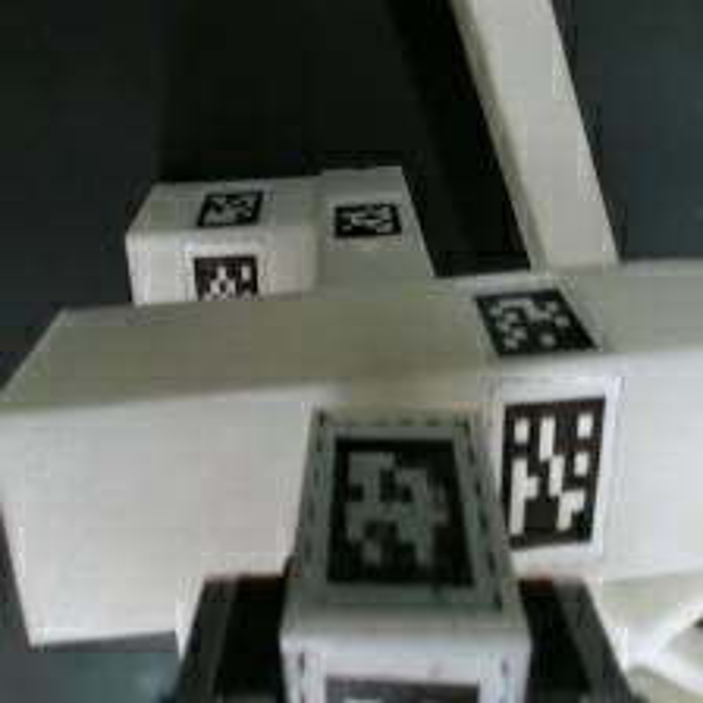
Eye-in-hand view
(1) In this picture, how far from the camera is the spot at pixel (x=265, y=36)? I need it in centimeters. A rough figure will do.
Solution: around 17 cm
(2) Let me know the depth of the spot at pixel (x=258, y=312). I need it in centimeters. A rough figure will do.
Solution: around 11 cm
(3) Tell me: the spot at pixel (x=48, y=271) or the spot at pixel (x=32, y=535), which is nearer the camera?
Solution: the spot at pixel (x=32, y=535)
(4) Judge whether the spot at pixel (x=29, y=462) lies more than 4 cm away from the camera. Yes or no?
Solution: yes
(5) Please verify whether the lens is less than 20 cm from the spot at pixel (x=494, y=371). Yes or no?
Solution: yes
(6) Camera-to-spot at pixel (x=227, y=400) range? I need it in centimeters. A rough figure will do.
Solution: around 9 cm
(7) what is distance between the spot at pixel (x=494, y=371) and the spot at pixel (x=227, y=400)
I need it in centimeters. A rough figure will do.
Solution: around 5 cm
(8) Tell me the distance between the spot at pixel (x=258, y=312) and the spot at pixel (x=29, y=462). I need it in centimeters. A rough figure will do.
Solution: around 5 cm
